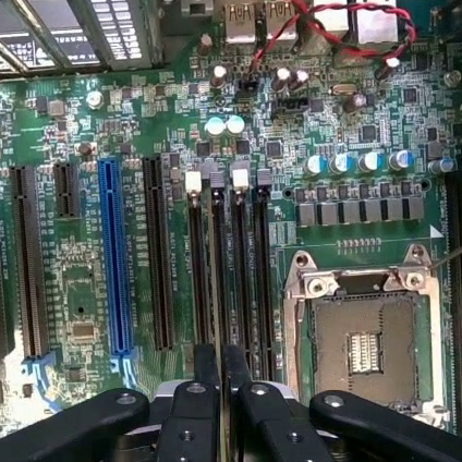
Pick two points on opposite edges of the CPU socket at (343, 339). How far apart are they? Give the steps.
Real span ≈ 7.8 cm
Edge pixels: (285, 343), (441, 334)
Span in the image = √((441 - 285)² + (343 - 334)²) = 156 px
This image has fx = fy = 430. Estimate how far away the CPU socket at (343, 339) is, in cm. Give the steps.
Distance from the camera = focal length × real span / span in the image = 430 × 7.8 / 156 = 21.5 cm
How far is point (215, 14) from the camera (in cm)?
19.1
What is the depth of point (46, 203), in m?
0.21
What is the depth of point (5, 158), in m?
0.21
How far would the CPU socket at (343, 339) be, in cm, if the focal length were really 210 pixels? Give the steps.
Distance from the camera = focal length × real span / span in the image = 210 × 7.8 / 156 = 10.5 cm
